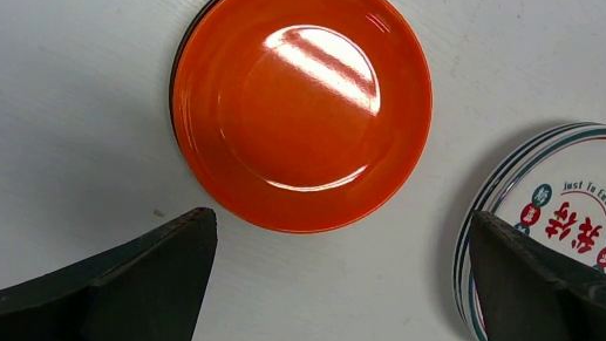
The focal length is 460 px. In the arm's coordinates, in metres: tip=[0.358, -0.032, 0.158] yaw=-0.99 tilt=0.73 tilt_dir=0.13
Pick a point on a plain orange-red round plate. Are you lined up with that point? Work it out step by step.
Plain orange-red round plate: at (301, 81)
Where the gripper would land if it went straight down: (265, 145)
Offset right in the picture ≈ 0.023 m
Offset up in the picture ≈ 0.037 m
Picture right, in the arm's axes = (cos(yaw), sin(yaw)) = (cos(-0.99), sin(-0.99)) = (0.549, -0.836)
Picture up, in the arm's axes = (-sin(yaw), cos(yaw)) = (0.836, 0.549)
Move = offset right × picture right + offset up × picture up = 0.023 × (0.549, -0.836) + 0.037 × (0.836, 0.549) = (0.044, 0.001) m
Target = tip + move = (0.358, -0.032) + (0.044, 0.001) = (0.402, -0.031) m
Length of the move = √(0.044² + 0.001²) = 0.044 m
Lined up (within 0.02 m)? 0.044 ≥ 0.02, so no
